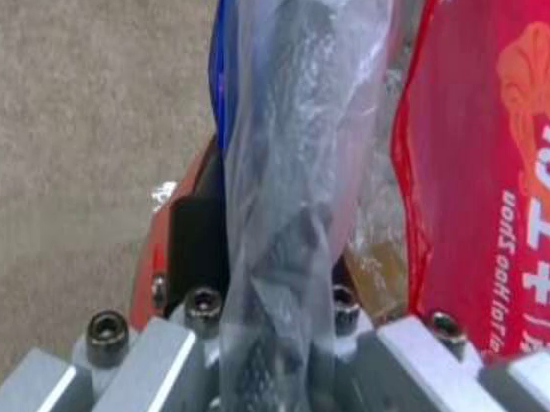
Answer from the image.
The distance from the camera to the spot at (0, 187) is 40.8 cm.
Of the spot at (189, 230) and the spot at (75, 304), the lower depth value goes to the spot at (189, 230).
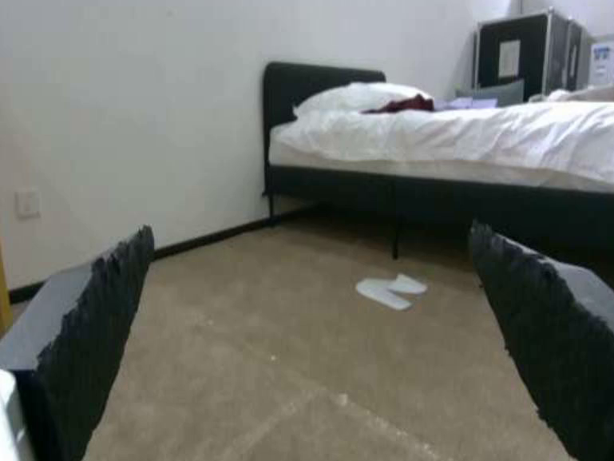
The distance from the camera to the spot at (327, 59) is 305.6 cm.
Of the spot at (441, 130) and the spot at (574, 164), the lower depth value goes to the spot at (574, 164).
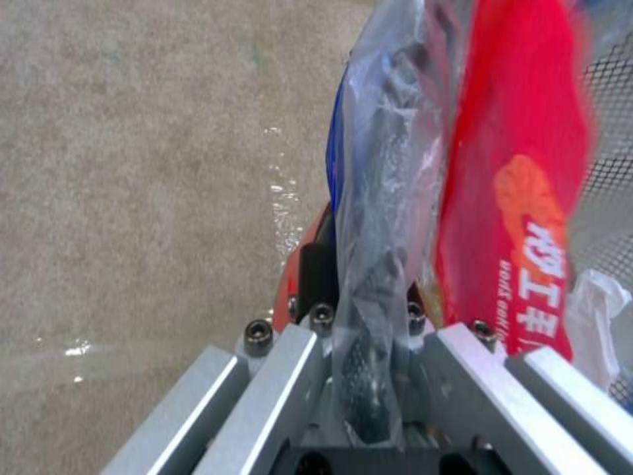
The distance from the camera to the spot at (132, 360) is 37.8 cm.
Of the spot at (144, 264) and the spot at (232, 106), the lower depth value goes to the spot at (144, 264).
